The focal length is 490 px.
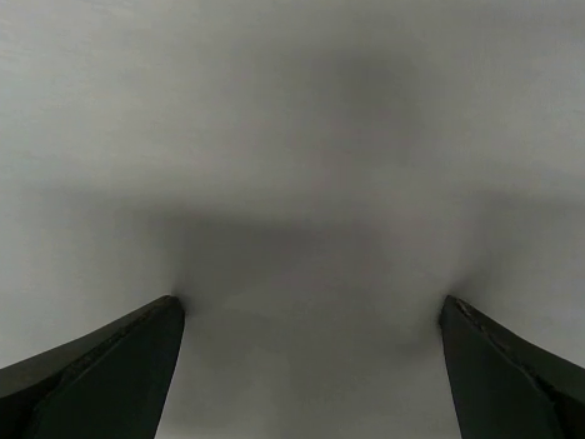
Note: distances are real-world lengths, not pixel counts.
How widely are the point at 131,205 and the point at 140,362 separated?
0.148 feet

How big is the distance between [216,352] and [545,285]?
106mm

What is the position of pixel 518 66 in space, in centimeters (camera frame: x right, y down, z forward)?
(5.3, -3.6, 11.4)

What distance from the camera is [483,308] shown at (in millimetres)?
144

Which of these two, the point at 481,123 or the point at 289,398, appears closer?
the point at 481,123

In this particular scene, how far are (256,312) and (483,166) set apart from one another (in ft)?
0.261

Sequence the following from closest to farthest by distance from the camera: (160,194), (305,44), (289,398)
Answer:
(305,44) < (160,194) < (289,398)

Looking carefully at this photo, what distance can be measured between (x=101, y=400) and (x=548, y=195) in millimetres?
119

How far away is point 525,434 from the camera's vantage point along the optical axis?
0.082 m

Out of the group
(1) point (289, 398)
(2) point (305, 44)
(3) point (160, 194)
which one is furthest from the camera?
(1) point (289, 398)

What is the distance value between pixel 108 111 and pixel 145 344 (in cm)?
6.0

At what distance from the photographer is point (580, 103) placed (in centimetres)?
11.6

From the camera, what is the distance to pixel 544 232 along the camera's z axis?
0.431 ft

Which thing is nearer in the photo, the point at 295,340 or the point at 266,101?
the point at 266,101

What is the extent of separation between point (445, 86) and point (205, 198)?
2.73 inches

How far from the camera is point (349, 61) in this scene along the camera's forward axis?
11.9 centimetres

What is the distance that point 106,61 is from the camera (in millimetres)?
126

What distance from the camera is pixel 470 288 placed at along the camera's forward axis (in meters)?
0.141

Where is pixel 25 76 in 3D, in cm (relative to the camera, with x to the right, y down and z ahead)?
(-6.6, -3.5, 13.0)

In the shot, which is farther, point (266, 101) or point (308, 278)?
point (308, 278)

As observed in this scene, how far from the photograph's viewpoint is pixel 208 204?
13.9 cm

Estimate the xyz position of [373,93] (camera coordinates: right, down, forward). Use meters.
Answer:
(0.020, -0.031, 0.121)

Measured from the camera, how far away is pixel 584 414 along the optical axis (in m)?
0.063
